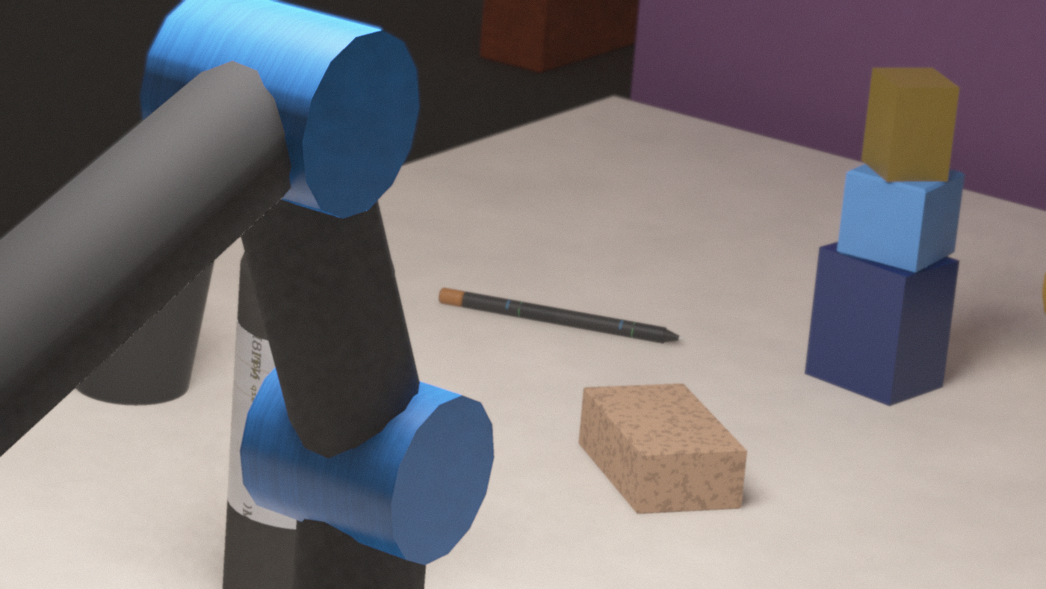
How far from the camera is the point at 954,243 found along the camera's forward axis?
1.580 metres

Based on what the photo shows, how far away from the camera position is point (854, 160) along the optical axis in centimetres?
199.7

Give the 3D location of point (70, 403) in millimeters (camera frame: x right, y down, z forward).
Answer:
(-205, 49, 1488)

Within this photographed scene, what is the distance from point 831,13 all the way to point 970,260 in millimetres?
252

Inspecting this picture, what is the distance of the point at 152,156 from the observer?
97.4 centimetres

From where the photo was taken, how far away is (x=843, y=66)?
6.515ft

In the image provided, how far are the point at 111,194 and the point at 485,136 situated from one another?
335.8 cm

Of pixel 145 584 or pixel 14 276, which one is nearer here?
pixel 14 276

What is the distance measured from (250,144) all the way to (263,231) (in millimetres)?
63

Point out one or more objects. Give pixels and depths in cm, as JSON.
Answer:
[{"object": "box", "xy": [662, 448], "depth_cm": 141.7}, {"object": "pen", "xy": [557, 316], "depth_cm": 163.4}]

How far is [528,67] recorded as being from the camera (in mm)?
4623

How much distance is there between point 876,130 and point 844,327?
0.318 ft

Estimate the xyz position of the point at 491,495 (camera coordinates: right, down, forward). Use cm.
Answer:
(-1.3, 8.7, 142.6)

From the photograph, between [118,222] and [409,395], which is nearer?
[118,222]

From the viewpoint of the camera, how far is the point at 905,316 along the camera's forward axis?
5.104ft

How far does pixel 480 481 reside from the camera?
1.145 m

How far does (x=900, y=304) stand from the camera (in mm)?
1552

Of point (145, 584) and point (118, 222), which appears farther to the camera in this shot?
point (145, 584)
